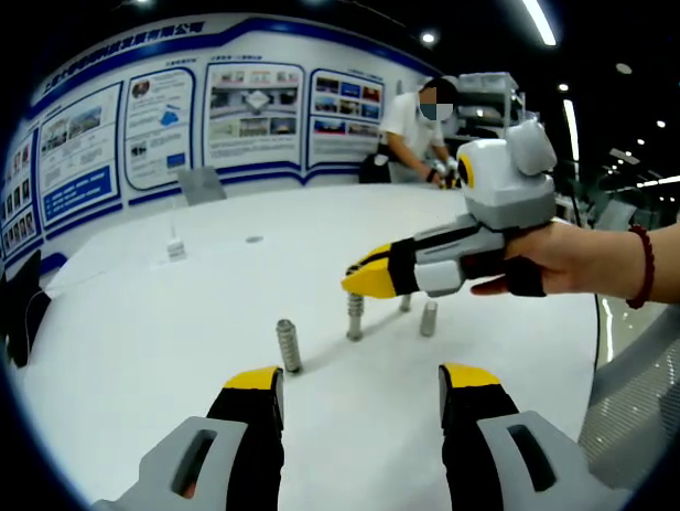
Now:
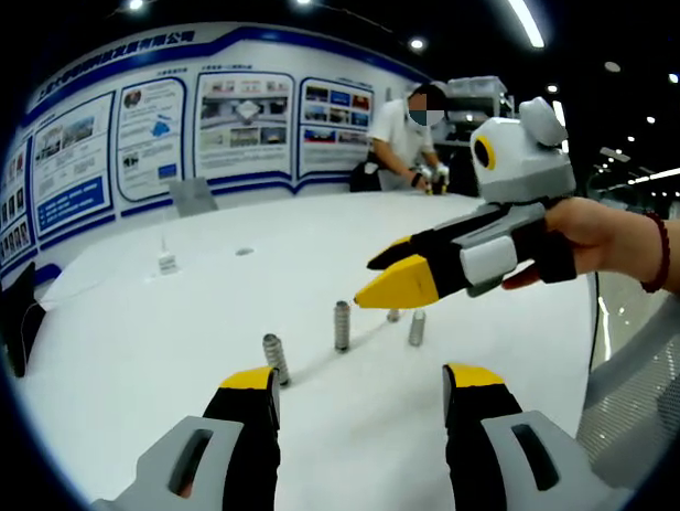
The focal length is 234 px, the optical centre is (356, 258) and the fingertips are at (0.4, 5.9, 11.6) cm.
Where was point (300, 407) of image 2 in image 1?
[309, 397]
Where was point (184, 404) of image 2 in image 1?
[191, 395]
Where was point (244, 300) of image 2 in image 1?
[254, 288]
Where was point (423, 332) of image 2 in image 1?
[435, 323]
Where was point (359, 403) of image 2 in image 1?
[370, 392]
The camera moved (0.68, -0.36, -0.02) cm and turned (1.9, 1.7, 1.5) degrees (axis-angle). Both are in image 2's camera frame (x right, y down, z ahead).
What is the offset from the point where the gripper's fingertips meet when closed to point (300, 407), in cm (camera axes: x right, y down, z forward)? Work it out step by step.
Match in image 1: (309, 397)
Lens distortion: too large to triangulate
Estimated depth ≈ 16.4 cm
Right of the camera ≈ -4.7 cm
Down from the camera ≈ 12.5 cm
Offset = (right, down, depth) - fingertips = (-4.7, 12.5, 16.4) - (0.4, 5.9, 11.6) = (-5.1, 6.6, 4.8) cm
Between the fingers? no
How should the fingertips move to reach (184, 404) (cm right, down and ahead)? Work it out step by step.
Match in image 1: (191, 395)
Lens distortion: too large to triangulate
Estimated depth ≈ 13.7 cm
Right of the camera ≈ -15.6 cm
Down from the camera ≈ 13.2 cm
Offset = (right, down, depth) - fingertips = (-15.6, 13.2, 13.7) - (0.4, 5.9, 11.6) = (-16.0, 7.3, 2.1) cm
Between the fingers? no
